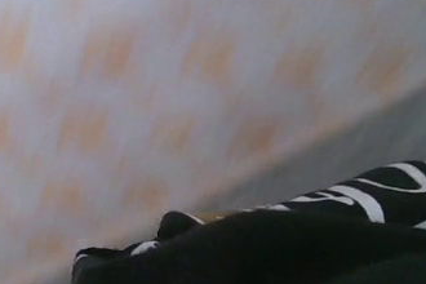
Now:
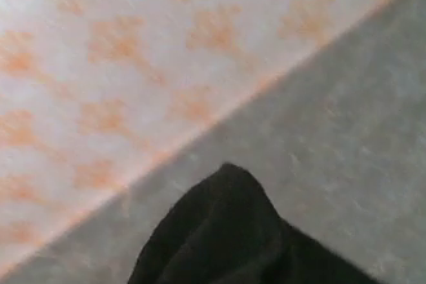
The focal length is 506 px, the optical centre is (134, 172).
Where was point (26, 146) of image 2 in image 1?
[93, 150]
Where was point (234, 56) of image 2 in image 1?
[310, 94]
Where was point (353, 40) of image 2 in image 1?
[422, 97]
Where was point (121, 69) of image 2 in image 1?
[207, 87]
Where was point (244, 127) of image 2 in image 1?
[308, 165]
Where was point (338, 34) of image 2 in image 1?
[408, 90]
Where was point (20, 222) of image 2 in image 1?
[57, 233]
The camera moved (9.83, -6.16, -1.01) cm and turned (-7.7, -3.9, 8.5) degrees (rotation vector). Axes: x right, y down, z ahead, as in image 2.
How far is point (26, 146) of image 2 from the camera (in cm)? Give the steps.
Match in image 1: (93, 150)
Lens distortion: small
Without the rotation = (93, 150) rotated by (7.7, 3.9, -8.5) degrees = (119, 85)
Disparity in x = 119 − 26 = 93 px
Pixels from centre = 119 − 134 = -15 px
Depth = (focal length × move right − pixels from centre × move ahead) / disparity = (506 × 9.83 − (-15) × (-1.01)) / 93 = (4973.98 − 15.15) / 93 = 4958.83 / 93 = 53.3 cm
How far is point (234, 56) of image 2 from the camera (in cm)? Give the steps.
Match in image 1: (310, 94)
Lens distortion: small
Without the rotation = (310, 94) rotated by (7.7, 3.9, -8.5) degrees = (337, -10)
Disparity in x = 337 − 234 = 103 px
Pixels from centre = 337 − 134 = 203 px
Depth = (focal length × move right − pixels from centre × move ahead) / disparity = (506 × 9.83 − 203 × (-1.01)) / 103 = (4973.98 − (-205.03)) / 103 = 5179.01 / 103 = 50.3 cm
